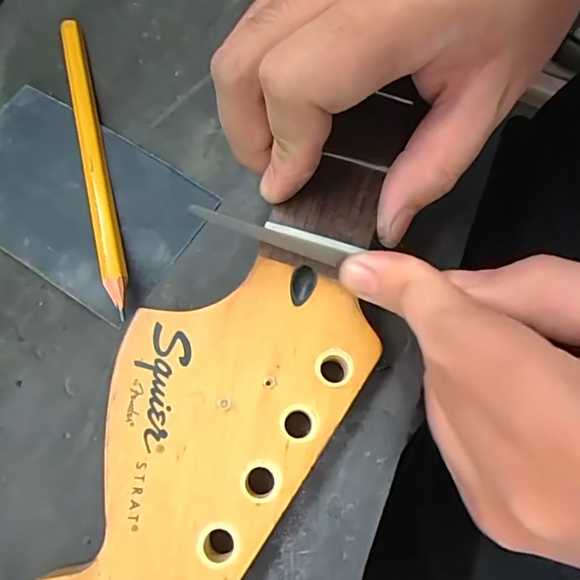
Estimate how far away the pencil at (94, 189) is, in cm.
21.4
